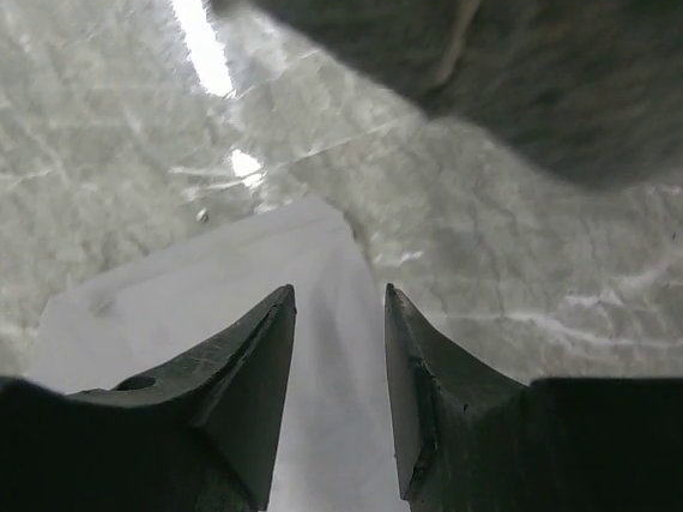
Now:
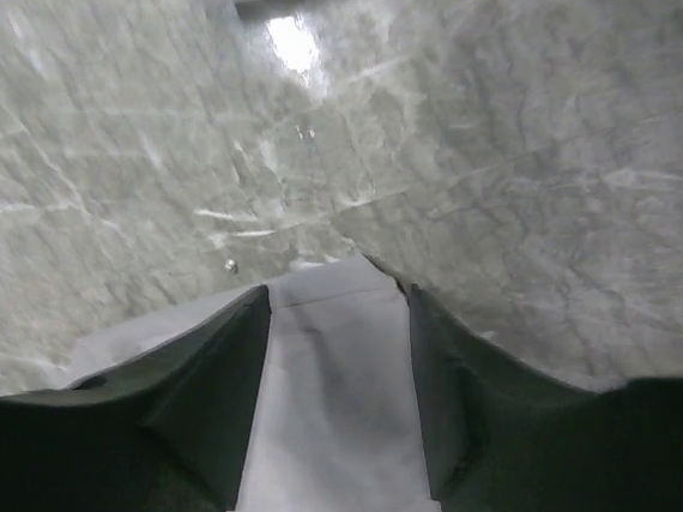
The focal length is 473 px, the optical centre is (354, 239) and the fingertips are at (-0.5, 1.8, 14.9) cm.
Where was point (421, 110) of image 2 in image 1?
[358, 78]
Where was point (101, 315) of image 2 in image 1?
[75, 274]
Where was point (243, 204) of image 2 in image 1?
[214, 161]
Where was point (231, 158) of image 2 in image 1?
[204, 123]
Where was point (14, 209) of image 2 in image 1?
out of view
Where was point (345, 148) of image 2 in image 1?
[300, 109]
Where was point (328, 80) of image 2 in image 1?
[286, 57]
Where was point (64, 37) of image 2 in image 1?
[54, 24]
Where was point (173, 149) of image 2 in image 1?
[152, 117]
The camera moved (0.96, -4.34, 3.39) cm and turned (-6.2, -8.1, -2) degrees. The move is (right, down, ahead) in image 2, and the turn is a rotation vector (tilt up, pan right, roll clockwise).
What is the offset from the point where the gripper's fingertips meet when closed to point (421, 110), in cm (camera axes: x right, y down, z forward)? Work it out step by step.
In image 1: (358, 78)
Lens distortion: small
With the camera's turn undone = (358, 78) rotated by (6.2, 8.1, 2) degrees = (434, 17)
Shift in y = 17 − 110 = -93 px
Pixels from centre = 17 − 239 = -222 px
Depth = (focal length × move down − pixels from centre × move ahead) / shift = (473 × (-4.34) − (-222) × 3.39) / (-93) = (-2052.82 − (-752.58)) / (-93) = -1300.24 / (-93) = 14.0 cm
Right of the camera = (x − centre x) × depth / focal length = (421 − 354) × 14.0 / 473 = 2.0 cm
Down from the camera = (y − centre y) × depth / focal length = (110 − 239) × 14.0 / 473 = -3.8 cm
From the fingertips = (right, down, depth) − fingertips = (2.0, -3.8, 14.0) − (-0.5, 1.8, 14.9) = (2.5, -5.6, -0.9) cm
Between the fingers? no
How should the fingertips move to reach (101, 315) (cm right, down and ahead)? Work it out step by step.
In image 1: (75, 274)
Lens distortion: small
With the camera's turn undone = (75, 274) rotated by (6.2, 8.1, 2) degrees = (159, 214)
Shift in y = 214 − 315 = -101 px
Pixels from centre = 214 − 239 = -25 px
Depth = (focal length × move down − pixels from centre × move ahead) / shift = (473 × (-4.34) − (-25) × 3.39) / (-101) = (-2052.82 − (-84.75)) / (-101) = -1968.07 / (-101) = 19.5 cm
Right of the camera = (x − centre x) × depth / focal length = (101 − 354) × 19.5 / 473 = -10.4 cm
Down from the camera = (y − centre y) × depth / focal length = (315 − 239) × 19.5 / 473 = 3.1 cm
From the fingertips = (right, down, depth) − fingertips = (-10.4, 3.1, 19.5) − (-0.5, 1.8, 14.9) = (-9.9, 1.3, 4.6) cm
Between the fingers? no
